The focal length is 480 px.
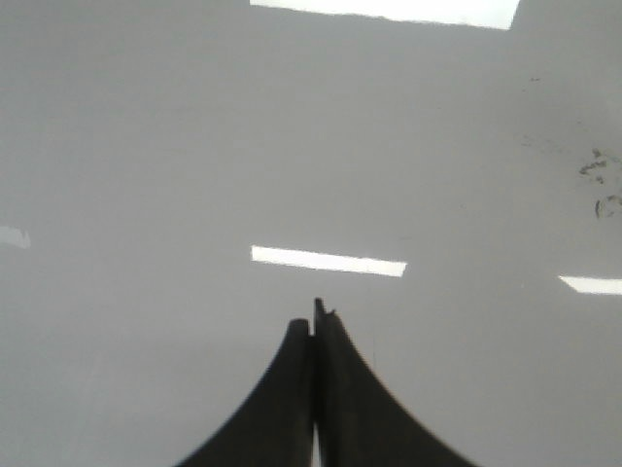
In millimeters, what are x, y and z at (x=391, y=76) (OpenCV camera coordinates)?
(69, -121, 399)

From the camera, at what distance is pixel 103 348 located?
0.356 metres

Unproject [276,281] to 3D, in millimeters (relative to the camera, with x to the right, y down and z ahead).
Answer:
(-24, 46, 369)

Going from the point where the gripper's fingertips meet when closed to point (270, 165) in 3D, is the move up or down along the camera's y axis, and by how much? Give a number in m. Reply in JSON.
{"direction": "up", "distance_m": 0.077}

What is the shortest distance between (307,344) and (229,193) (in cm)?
29.2

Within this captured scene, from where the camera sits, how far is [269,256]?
0.372 m

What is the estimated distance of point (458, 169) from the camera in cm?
38.8

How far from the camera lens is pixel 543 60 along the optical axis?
40.5 centimetres

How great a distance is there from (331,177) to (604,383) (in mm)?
261

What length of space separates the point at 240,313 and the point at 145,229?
3.88 inches

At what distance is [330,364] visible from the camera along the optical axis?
90 millimetres

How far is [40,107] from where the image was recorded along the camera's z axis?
383mm

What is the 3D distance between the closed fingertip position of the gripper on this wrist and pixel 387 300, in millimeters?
262

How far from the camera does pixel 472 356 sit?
0.366 meters

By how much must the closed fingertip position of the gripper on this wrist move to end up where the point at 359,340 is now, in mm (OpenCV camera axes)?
(36, 57, 248)

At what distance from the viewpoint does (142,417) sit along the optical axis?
0.350 metres

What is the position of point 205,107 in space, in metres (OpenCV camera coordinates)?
(-0.083, -0.093, 0.389)

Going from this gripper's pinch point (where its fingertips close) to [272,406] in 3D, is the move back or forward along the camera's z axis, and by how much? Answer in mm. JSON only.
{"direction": "back", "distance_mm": 40}

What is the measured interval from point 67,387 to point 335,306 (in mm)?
204

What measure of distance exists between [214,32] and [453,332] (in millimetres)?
308

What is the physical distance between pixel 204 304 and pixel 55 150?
0.169 metres

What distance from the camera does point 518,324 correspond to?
37.1 cm
